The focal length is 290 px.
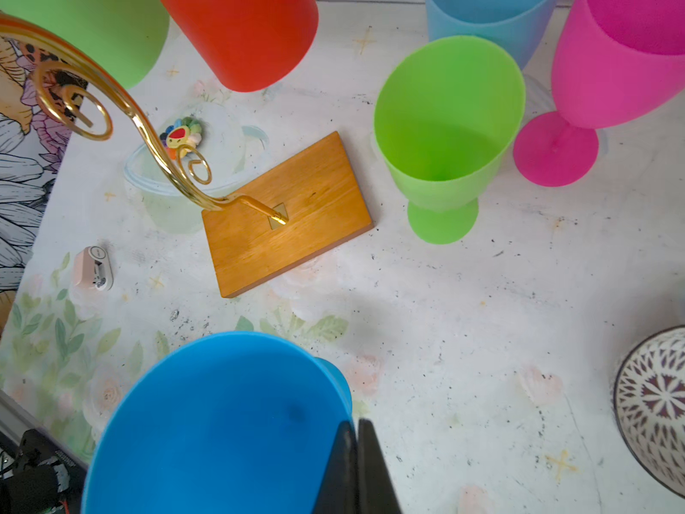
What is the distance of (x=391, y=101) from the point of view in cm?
18.7

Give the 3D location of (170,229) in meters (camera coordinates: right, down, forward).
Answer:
(-0.259, -0.037, 0.449)

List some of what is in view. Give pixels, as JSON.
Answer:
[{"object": "smooth blue wine glass", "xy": [219, 423]}]

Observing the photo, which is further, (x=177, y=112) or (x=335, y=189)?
(x=177, y=112)

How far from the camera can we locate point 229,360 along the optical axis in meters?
0.12

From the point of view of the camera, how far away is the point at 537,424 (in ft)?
0.84

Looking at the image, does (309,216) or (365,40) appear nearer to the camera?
(309,216)

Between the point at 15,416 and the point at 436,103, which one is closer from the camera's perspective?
the point at 436,103

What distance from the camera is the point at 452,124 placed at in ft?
0.71

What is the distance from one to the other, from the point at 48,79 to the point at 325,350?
2.285 feet

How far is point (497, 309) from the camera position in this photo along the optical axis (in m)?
0.28

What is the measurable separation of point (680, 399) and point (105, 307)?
0.70 meters

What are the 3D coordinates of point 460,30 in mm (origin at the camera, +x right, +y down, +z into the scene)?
(69, -124, 172)

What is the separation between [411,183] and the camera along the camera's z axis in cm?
17.0

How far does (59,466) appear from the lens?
16.21 inches

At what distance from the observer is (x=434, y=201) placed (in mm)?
190

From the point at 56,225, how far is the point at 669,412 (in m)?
0.86

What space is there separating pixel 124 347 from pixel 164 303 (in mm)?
95
